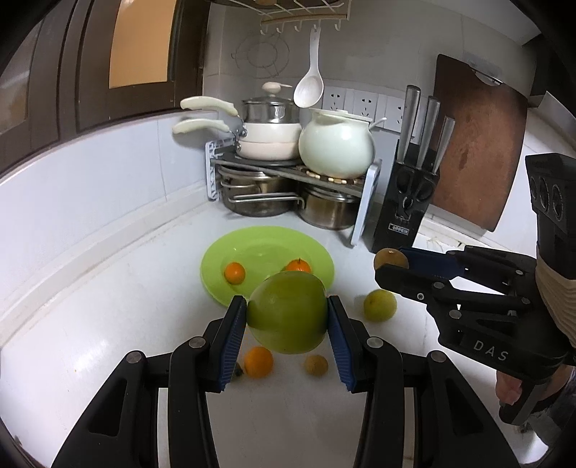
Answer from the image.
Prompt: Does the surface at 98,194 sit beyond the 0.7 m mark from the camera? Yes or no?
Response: No

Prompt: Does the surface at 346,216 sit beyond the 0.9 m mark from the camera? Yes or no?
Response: No

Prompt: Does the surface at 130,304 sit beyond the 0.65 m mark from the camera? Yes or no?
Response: No

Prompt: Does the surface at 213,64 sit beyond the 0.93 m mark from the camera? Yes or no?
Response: No

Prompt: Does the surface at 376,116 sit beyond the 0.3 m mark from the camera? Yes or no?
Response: Yes

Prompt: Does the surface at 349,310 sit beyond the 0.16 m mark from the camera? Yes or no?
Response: Yes

